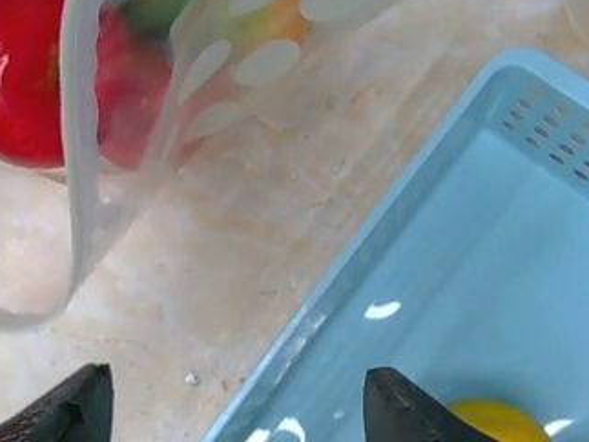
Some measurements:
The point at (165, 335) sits 0.404 m from the camera.
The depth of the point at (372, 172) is 0.409 m.
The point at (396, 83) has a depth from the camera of 0.416 m.
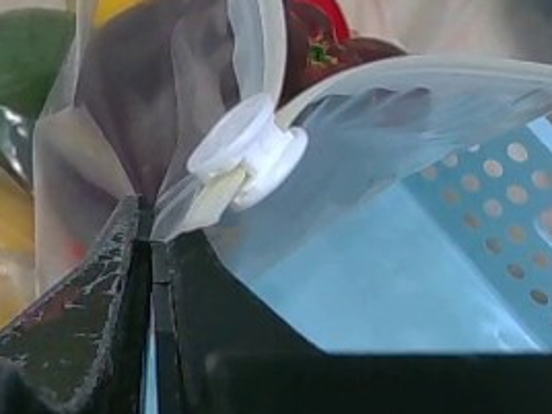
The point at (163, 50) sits 0.146 m from the camera.
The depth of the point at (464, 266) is 0.405 m.
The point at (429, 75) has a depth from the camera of 0.143 m.
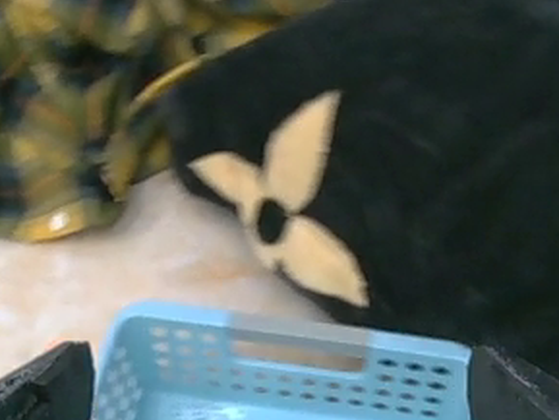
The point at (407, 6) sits 0.446 m from the camera.
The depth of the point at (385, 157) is 0.417 m.
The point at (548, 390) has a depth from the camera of 0.113 m.
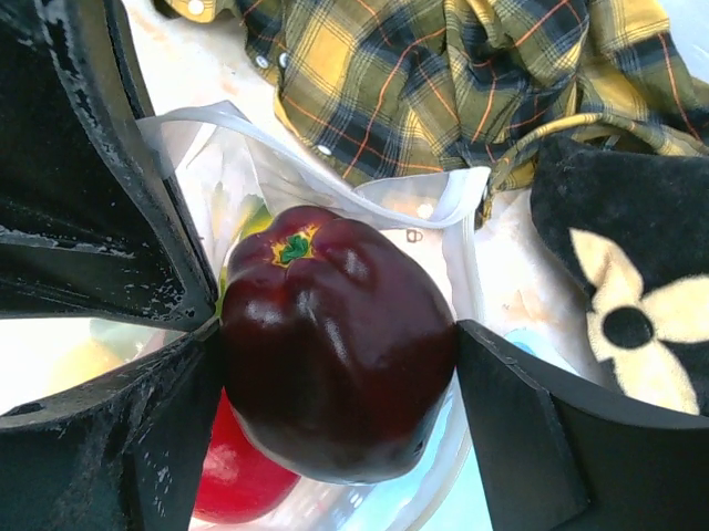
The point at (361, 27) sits 0.360 m from the camera.
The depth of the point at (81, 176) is 0.073 m.
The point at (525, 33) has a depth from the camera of 0.342 m.
